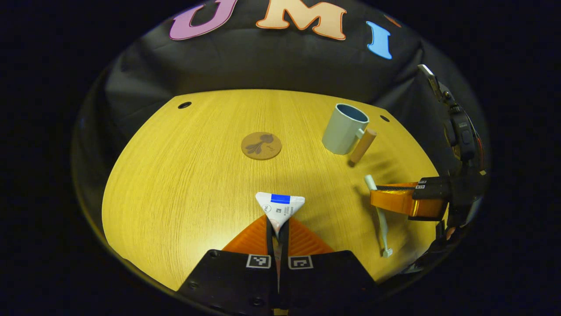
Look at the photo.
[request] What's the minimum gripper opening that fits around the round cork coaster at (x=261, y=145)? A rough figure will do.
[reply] 87 millimeters
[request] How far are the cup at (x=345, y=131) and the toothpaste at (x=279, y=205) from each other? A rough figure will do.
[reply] 211 millimeters
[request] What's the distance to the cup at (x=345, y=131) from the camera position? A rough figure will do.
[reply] 250 millimeters
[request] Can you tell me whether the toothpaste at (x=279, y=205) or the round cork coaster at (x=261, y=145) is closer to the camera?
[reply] the toothpaste
